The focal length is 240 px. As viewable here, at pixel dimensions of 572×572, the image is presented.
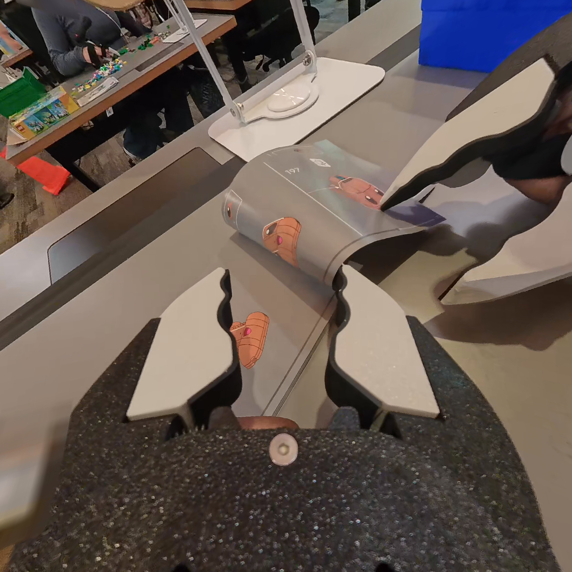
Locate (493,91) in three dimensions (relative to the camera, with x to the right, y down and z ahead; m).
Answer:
(0.108, -0.101, 0.124)

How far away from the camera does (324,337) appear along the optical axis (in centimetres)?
17.4

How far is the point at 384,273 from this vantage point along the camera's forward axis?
18.6 cm

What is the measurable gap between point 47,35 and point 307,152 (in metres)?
2.03

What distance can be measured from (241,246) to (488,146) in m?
0.19

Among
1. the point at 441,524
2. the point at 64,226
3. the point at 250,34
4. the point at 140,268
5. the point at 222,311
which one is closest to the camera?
the point at 441,524

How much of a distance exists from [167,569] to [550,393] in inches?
7.26

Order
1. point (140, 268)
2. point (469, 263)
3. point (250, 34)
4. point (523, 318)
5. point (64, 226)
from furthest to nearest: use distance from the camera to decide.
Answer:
point (250, 34) > point (64, 226) > point (140, 268) > point (469, 263) > point (523, 318)

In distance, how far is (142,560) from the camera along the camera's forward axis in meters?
0.04

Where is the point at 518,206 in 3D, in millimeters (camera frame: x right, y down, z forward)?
(177, -61, 183)

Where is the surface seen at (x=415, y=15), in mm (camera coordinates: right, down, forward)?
(204, -426, 378)

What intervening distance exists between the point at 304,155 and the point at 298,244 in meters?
0.11

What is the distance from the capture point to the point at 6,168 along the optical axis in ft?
10.41

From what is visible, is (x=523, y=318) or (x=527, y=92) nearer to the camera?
(x=527, y=92)

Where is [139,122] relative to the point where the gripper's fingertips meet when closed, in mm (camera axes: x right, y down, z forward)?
(-974, -1080, 1454)

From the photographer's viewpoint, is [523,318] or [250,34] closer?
[523,318]

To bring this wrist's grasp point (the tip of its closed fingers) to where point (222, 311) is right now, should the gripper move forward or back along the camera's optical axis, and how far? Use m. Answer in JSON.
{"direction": "back", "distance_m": 0.049}

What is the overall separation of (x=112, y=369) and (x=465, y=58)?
0.43 meters

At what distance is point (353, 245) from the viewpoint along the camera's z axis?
143 millimetres

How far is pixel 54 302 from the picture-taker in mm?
272

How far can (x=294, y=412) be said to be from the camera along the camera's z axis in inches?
6.16

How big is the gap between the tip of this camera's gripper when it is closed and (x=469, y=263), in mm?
136

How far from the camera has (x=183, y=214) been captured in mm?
290

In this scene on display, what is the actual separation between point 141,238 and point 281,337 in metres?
0.22

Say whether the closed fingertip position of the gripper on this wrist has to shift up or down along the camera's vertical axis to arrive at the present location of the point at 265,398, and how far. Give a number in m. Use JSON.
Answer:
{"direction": "down", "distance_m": 0.085}

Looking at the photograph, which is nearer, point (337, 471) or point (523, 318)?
point (337, 471)

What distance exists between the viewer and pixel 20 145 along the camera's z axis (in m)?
1.06
